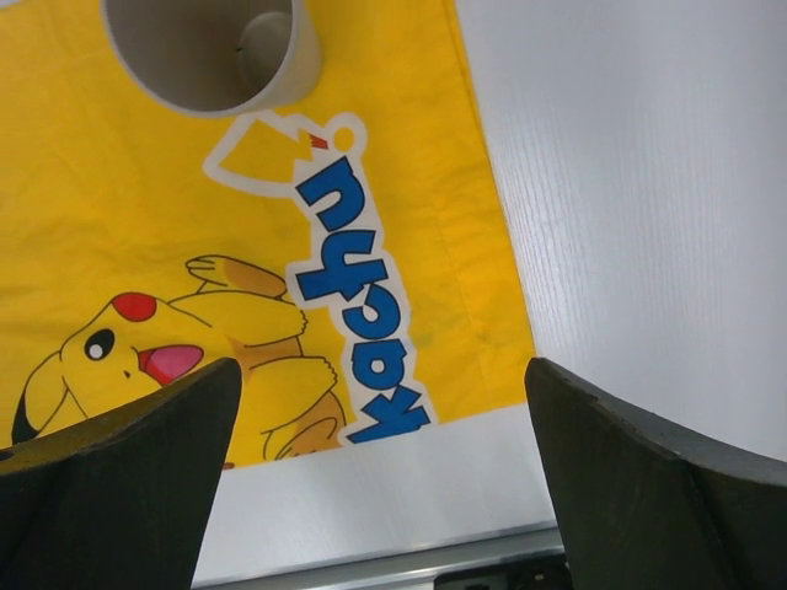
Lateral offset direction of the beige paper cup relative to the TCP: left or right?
left
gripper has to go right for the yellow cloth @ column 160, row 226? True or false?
false
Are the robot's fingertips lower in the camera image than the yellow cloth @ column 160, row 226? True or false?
true
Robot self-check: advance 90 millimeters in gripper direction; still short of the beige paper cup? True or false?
true
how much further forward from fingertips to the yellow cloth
approximately 195 millimeters
